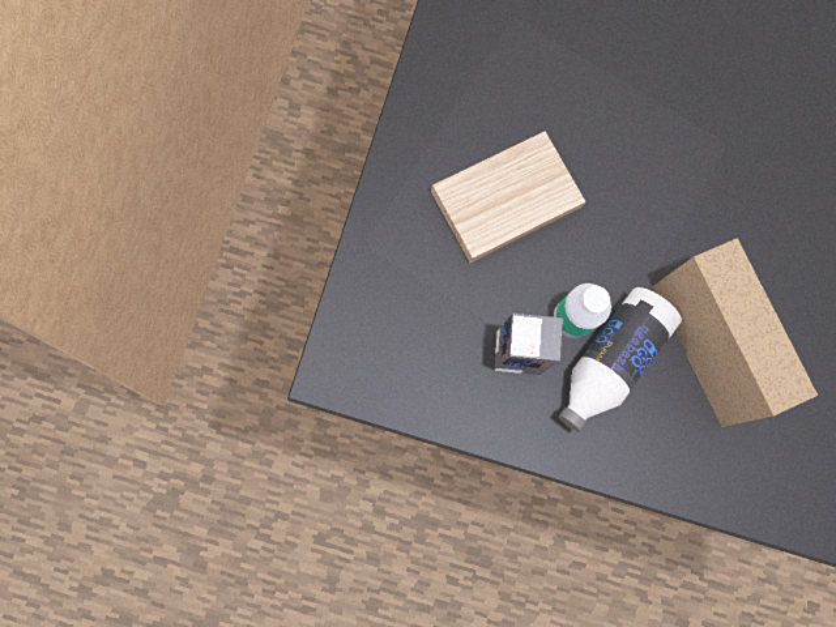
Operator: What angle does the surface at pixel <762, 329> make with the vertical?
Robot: Around 90°.
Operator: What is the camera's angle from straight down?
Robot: Around 12°.
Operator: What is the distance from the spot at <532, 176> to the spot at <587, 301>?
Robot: Around 0.199 m.
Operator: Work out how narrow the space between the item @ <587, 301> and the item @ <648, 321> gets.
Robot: Around 0.008 m.
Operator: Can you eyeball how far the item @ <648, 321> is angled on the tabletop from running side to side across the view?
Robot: Around 52°.
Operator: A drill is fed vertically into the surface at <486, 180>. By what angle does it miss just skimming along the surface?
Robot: Around 90°.
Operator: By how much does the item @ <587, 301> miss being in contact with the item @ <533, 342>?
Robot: Around 0.021 m.
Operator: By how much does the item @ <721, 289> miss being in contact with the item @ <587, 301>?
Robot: Around 0.084 m.
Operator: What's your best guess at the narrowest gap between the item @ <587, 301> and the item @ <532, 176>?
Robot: Around 0.094 m.
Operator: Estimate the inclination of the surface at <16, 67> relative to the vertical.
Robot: Around 0°.
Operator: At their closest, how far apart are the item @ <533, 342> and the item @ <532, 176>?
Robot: Around 0.092 m.
